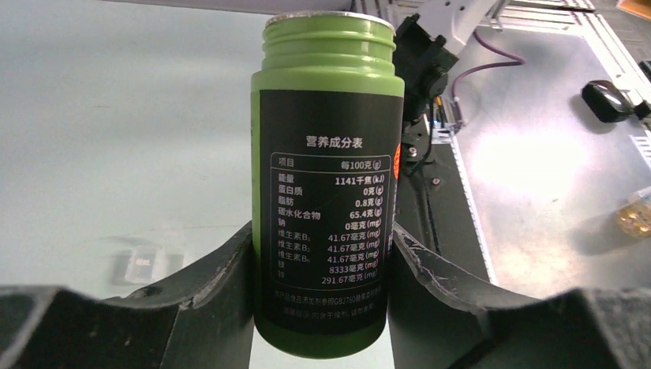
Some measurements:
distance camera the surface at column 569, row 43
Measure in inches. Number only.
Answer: 28.3
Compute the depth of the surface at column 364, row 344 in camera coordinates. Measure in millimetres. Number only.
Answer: 109
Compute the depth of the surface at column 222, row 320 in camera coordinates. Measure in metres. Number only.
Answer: 0.082
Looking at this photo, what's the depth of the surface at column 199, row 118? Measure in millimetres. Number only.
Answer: 496
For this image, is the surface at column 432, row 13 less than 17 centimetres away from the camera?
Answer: no
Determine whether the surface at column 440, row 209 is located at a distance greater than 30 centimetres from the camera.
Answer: yes
